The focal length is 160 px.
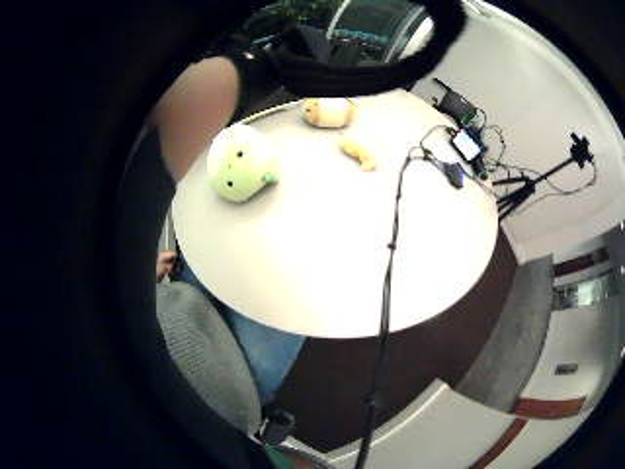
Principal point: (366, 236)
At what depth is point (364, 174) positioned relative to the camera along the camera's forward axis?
31.2cm

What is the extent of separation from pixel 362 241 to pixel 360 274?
0.054 meters

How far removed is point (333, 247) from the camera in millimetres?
246

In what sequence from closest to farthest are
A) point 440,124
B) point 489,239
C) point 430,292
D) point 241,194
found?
point 241,194, point 430,292, point 489,239, point 440,124

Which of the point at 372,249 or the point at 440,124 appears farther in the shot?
the point at 440,124

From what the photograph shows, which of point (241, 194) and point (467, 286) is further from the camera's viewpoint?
point (467, 286)

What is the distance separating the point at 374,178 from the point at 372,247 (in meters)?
0.145

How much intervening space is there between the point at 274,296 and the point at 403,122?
58.4cm

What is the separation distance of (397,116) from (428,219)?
0.400 meters

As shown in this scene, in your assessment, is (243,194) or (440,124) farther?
(440,124)

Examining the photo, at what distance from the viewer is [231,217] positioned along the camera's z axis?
0.690 feet

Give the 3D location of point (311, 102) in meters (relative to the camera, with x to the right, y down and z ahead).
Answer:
(-0.134, -0.327, 0.283)

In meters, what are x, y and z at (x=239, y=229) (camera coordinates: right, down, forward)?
(-0.210, -0.011, 0.209)

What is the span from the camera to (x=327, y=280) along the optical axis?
0.742 feet

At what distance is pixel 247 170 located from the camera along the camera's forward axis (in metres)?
0.167

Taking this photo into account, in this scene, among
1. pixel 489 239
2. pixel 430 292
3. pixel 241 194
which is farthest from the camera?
pixel 489 239

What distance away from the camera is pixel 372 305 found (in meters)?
0.230

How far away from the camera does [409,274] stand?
0.263 meters

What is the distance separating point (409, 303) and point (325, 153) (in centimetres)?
33.5

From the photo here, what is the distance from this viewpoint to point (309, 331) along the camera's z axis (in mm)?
191

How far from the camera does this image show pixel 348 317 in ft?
0.705

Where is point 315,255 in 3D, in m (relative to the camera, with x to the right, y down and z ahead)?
(-0.077, 0.028, 0.234)

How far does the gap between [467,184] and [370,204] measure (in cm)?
34.9
